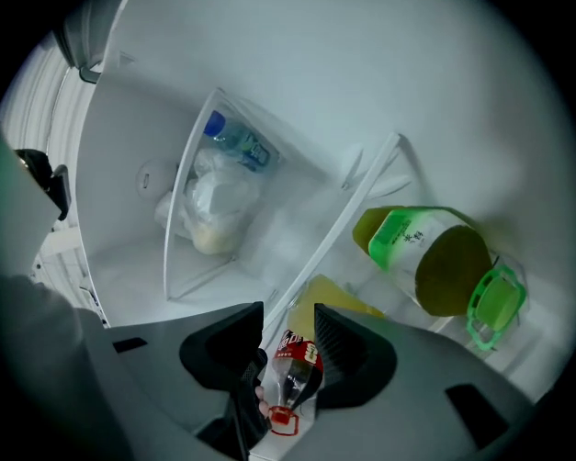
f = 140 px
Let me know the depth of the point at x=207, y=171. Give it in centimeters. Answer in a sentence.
In camera coordinates, the point at x=207, y=171 has a depth of 20.9 centimetres.

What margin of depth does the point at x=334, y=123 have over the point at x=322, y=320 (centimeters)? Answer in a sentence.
Seen from the camera, the point at x=334, y=123 lies further off than the point at x=322, y=320 by about 2.2 centimetres.

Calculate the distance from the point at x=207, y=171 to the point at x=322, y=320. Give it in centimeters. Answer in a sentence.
The estimated distance from the point at x=322, y=320 to the point at x=207, y=171 is 26.5 centimetres.

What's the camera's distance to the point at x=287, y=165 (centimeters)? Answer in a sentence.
The estimated depth of the point at x=287, y=165 from the camera is 36.3 centimetres.

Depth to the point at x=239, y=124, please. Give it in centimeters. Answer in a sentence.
By my estimate, the point at x=239, y=124 is 18.9 centimetres from the camera.

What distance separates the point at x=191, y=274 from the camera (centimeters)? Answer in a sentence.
Along the camera's viewing axis, the point at x=191, y=274 is 33.4 centimetres out.

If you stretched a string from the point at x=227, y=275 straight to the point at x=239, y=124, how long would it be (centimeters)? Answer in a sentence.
A string stretched from the point at x=227, y=275 to the point at x=239, y=124 would measure 40.0 centimetres.

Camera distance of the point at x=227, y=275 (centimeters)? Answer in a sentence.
Looking through the camera, the point at x=227, y=275 is about 40.4 centimetres away.

